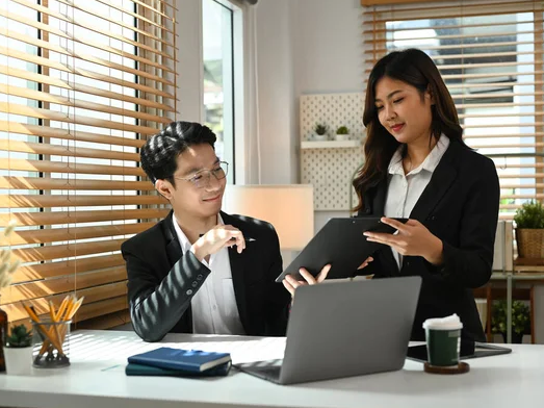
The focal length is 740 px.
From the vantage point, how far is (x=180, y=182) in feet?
6.86

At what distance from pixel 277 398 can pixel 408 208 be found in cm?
97

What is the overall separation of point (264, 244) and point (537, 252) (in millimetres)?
1980

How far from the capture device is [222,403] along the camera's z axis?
4.29 ft

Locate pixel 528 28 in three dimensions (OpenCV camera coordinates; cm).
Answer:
(147, -100, 424)

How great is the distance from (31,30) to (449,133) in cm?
131

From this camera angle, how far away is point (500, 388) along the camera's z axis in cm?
140

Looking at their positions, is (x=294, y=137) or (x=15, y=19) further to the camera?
(x=294, y=137)

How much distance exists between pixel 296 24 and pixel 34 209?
104 inches

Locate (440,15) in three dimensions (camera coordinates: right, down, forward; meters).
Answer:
(0.98, -1.09, 4.29)

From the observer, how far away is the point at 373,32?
4.31 m

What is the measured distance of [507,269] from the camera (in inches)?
137

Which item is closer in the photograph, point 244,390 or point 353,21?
point 244,390

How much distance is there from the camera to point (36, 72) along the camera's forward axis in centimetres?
228

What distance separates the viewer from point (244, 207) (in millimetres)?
3089

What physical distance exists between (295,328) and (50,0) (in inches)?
55.4

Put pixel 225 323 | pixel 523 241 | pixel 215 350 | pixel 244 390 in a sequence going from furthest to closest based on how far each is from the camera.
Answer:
pixel 523 241 → pixel 225 323 → pixel 215 350 → pixel 244 390

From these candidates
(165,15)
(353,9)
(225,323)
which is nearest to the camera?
(225,323)

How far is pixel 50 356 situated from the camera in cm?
161

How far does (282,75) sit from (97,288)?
223 centimetres

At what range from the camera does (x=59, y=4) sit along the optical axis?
2.30 metres

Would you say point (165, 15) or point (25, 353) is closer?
point (25, 353)

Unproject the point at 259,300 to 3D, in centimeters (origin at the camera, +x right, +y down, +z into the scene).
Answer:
(-4, 28, 217)
